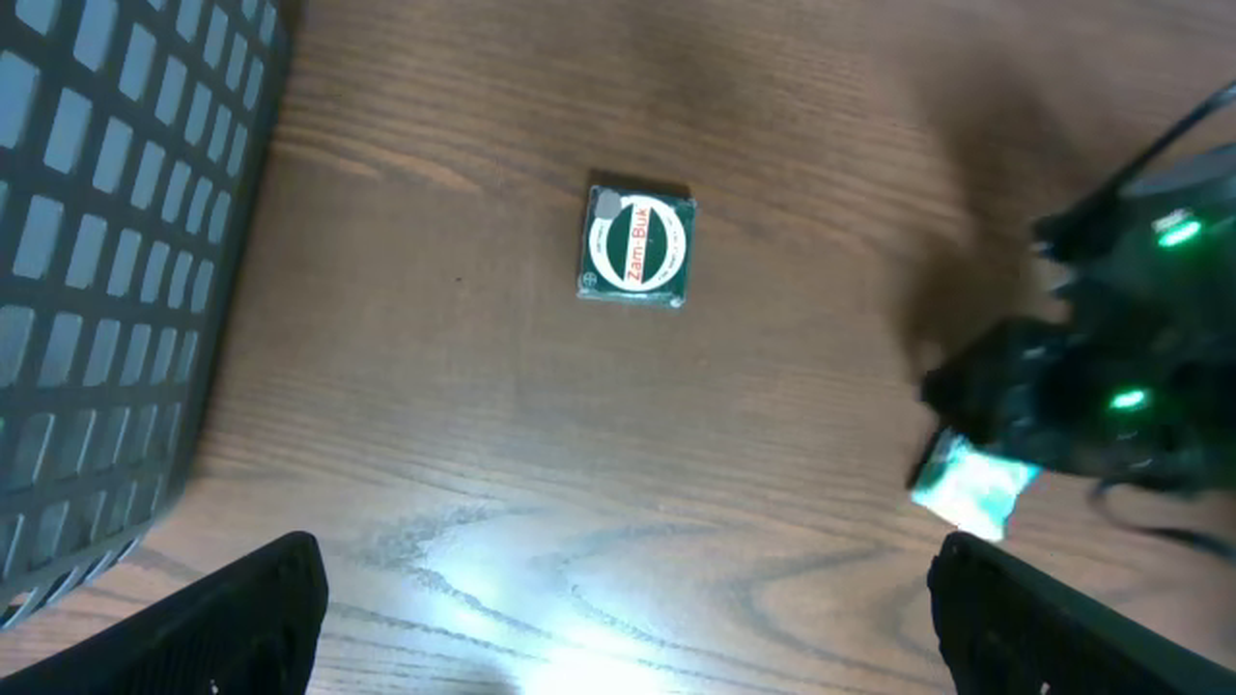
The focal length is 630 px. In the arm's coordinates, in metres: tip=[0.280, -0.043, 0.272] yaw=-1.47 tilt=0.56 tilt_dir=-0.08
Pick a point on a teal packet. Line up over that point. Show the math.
Teal packet: at (972, 483)
Where the gripper would land: (568, 450)
Gap right in the image ≈ 0.233 m
Gap up in the image ≈ -0.015 m
Image right, in the arm's axes = (cos(yaw), sin(yaw)) = (cos(-1.47), sin(-1.47)) = (0.101, -0.995)
Image up, in the arm's axes = (-sin(yaw), cos(yaw)) = (0.995, 0.101)
Move = gap right × image right + gap up × image up = 0.233 × (0.101, -0.995) + (-0.015) × (0.995, 0.101) = (0.009, -0.233) m
Goal = tip + move = (0.280, -0.043) + (0.009, -0.233) = (0.289, -0.276) m
Distance to move = √(0.009² + (-0.233)²) = 0.233 m
Lined up to begin with (within 0.02 m)? 0.233 ≥ 0.02, so no
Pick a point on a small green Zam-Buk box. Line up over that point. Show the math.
Small green Zam-Buk box: at (642, 222)
Where the gripper would land: (568, 450)
Gap right in the image ≈ 0.038 m
Gap up in the image ≈ 0.132 m
Image right, in the arm's axes = (cos(yaw), sin(yaw)) = (cos(-1.47), sin(-1.47)) = (0.101, -0.995)
Image up, in the arm's axes = (-sin(yaw), cos(yaw)) = (0.995, 0.101)
Move = gap right × image right + gap up × image up = 0.038 × (0.101, -0.995) + 0.132 × (0.995, 0.101) = (0.135, -0.024) m
Goal = tip + move = (0.280, -0.043) + (0.135, -0.024) = (0.415, -0.067) m
Distance to move = √(0.135² + (-0.024)²) = 0.137 m
Lined up to begin with (within 0.02 m)? 0.137 ≥ 0.02, so no
